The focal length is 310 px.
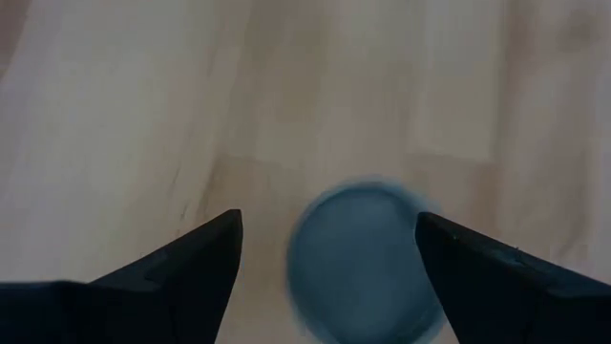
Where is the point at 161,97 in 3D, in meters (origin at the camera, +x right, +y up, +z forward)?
(-0.071, 0.038, 0.150)

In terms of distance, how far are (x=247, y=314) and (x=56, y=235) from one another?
3.70 inches

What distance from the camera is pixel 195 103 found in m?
0.151

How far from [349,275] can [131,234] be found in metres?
0.100

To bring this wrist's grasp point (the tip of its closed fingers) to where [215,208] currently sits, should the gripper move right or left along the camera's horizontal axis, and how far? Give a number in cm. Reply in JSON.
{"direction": "left", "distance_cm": 5.3}

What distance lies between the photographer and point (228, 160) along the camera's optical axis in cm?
14.8

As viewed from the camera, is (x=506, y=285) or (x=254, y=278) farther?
(x=254, y=278)

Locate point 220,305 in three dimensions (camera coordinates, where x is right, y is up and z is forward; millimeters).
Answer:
(-25, -36, 86)

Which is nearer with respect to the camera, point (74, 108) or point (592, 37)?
point (74, 108)

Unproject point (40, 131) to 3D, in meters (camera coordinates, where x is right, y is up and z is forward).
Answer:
(-0.127, 0.021, 0.145)

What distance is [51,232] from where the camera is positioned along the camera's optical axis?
0.139 metres

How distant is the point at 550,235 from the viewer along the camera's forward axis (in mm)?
150

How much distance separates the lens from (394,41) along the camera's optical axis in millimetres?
161

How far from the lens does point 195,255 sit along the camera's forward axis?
0.071 meters

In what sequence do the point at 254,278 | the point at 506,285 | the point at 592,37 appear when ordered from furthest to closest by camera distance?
the point at 592,37, the point at 254,278, the point at 506,285

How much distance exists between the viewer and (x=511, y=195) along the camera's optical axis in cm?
15.2

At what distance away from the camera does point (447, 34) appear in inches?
6.43

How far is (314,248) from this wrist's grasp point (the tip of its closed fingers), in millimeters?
19

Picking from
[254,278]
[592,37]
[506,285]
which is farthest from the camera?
[592,37]

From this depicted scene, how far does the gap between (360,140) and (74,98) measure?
0.460ft

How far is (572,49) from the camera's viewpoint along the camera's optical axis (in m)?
0.166

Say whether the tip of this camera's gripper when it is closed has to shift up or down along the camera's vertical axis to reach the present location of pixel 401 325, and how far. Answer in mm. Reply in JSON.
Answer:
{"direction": "down", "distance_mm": 39}

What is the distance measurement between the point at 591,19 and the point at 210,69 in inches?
8.20

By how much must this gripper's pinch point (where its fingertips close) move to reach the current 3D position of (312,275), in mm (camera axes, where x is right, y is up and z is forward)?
(-8, -21, 14)

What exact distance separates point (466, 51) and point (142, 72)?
6.57 inches

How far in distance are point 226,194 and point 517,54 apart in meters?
0.169
